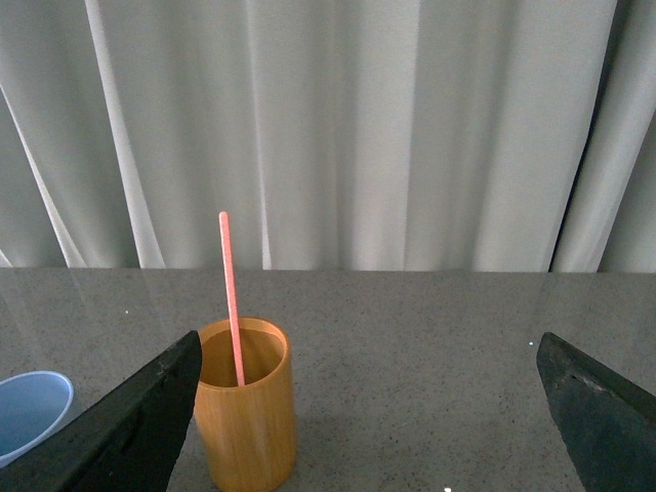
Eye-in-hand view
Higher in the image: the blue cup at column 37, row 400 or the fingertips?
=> The fingertips.
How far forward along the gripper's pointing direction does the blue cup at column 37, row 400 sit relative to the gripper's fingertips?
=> 6 inches.
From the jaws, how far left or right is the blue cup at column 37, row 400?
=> 10 inches to the left.
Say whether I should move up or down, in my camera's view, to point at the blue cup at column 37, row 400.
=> Down.
